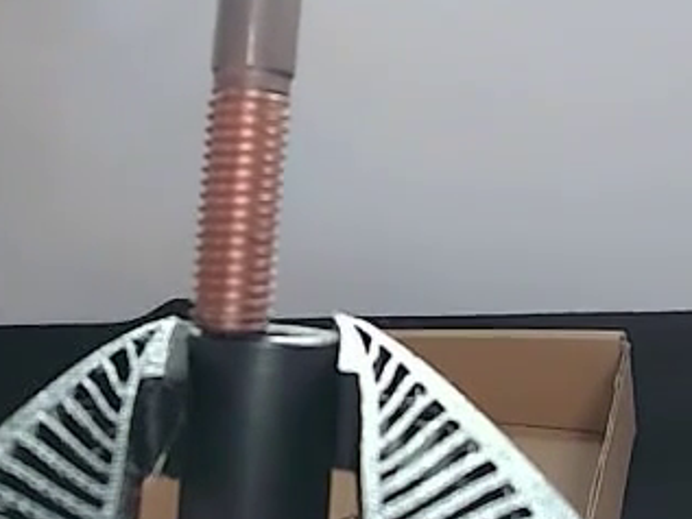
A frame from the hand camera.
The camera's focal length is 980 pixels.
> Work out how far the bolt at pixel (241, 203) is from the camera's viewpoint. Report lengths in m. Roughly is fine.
0.12 metres
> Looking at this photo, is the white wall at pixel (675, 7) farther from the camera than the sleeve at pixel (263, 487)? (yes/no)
Yes
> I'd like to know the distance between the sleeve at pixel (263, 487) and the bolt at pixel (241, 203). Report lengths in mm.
35 millimetres
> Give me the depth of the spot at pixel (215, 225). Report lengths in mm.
122 millimetres
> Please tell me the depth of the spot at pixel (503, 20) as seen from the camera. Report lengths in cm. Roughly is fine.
46 centimetres
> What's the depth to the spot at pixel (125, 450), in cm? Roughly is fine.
11 centimetres
